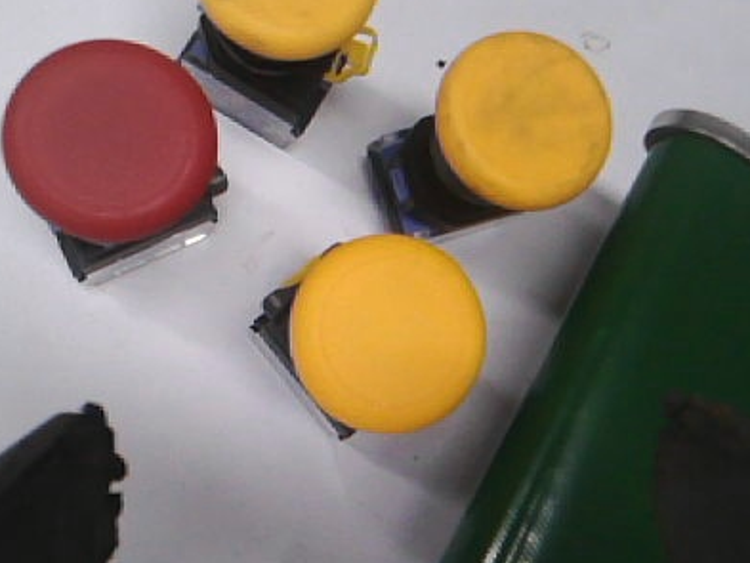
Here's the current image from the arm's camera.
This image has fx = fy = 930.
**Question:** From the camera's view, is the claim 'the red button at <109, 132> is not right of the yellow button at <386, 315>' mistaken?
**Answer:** no

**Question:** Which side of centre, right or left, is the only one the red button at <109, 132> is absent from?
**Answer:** right

